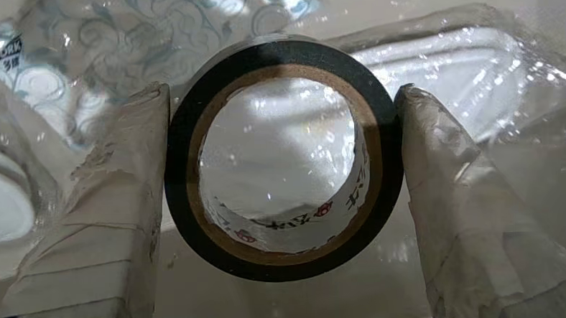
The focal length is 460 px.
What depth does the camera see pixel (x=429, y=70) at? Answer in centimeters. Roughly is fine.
About 31 centimetres.
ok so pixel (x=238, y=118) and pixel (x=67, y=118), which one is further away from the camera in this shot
Pixel (x=238, y=118) is deeper.
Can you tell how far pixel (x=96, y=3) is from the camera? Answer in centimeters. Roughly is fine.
The depth is 24 centimetres.
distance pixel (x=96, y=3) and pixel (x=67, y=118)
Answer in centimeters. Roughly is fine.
Straight line: 8 centimetres.
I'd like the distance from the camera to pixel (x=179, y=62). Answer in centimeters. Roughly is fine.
Looks like 27 centimetres.
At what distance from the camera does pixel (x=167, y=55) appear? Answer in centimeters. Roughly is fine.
About 26 centimetres from the camera.
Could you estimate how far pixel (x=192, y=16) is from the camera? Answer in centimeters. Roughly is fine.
It's about 26 centimetres away.
